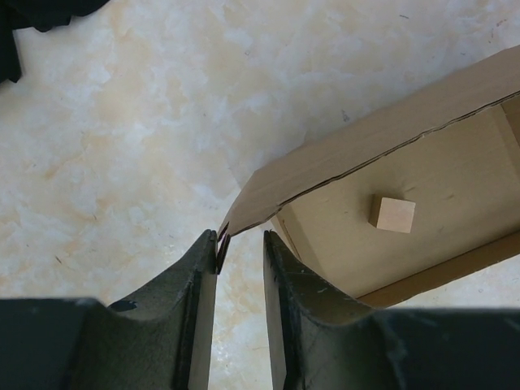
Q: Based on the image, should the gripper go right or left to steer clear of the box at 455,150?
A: left
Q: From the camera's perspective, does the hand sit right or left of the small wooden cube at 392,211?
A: left
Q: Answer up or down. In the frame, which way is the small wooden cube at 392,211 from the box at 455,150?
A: down
